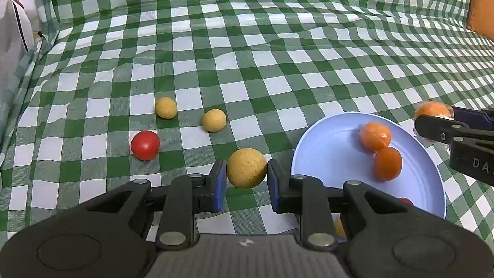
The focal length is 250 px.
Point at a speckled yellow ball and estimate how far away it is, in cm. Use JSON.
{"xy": [247, 168], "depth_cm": 14.4}
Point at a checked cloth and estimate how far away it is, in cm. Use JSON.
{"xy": [289, 47], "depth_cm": 41.8}
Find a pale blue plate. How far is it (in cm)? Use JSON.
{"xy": [323, 149], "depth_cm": 28.2}
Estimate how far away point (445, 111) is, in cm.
17.3
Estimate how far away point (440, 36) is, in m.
0.579
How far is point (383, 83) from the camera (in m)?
0.389
